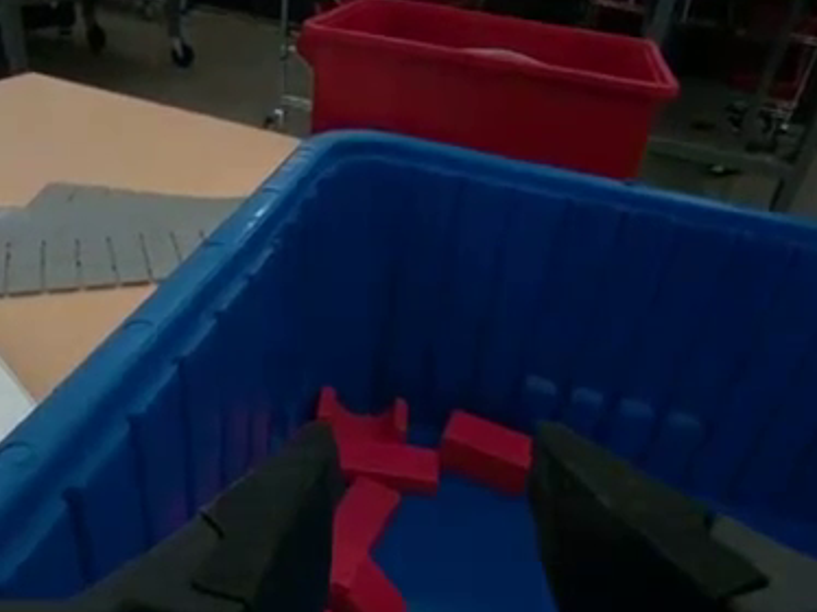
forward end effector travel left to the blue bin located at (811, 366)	22.6 centimeters
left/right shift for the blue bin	20.8 centimeters to the right
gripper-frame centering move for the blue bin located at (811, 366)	20.8 centimeters to the right, 8.0 centimeters down
